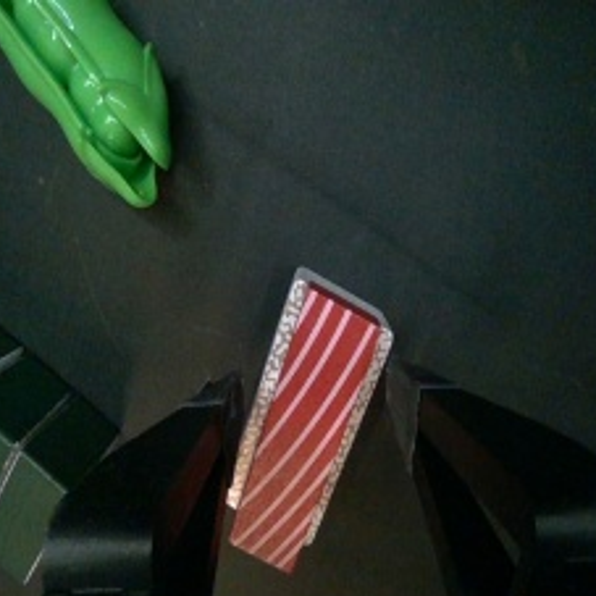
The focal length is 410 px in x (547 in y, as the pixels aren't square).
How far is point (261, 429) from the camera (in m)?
0.148
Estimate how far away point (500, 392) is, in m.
0.171
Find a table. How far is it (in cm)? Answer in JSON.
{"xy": [458, 158], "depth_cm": 15.6}
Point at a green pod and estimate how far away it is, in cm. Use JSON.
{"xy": [90, 80], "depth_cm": 12.4}
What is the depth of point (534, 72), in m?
0.148
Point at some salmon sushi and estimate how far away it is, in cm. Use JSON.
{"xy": [308, 416], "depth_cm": 14.6}
